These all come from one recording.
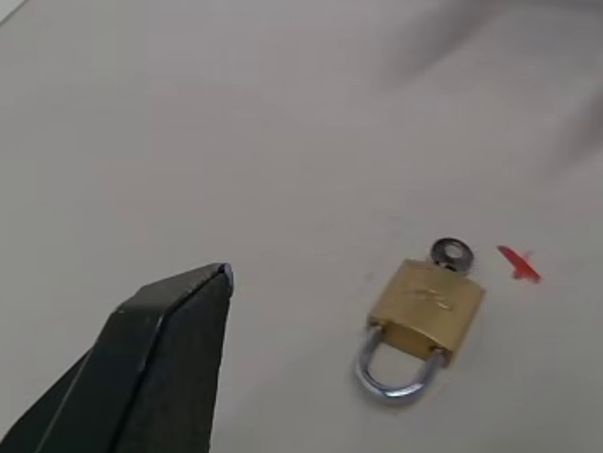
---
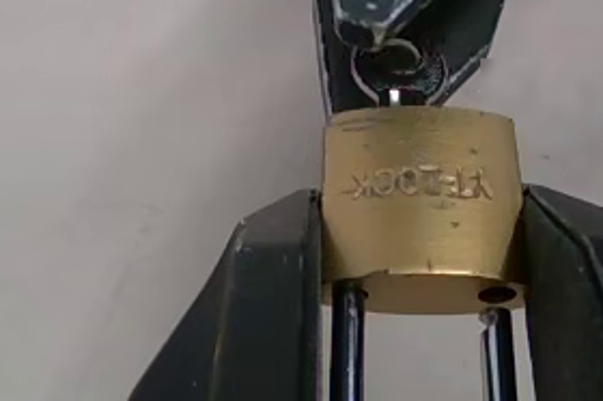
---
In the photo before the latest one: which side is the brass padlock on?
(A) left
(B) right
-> (B)
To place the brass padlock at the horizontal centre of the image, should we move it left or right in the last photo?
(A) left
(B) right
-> (A)
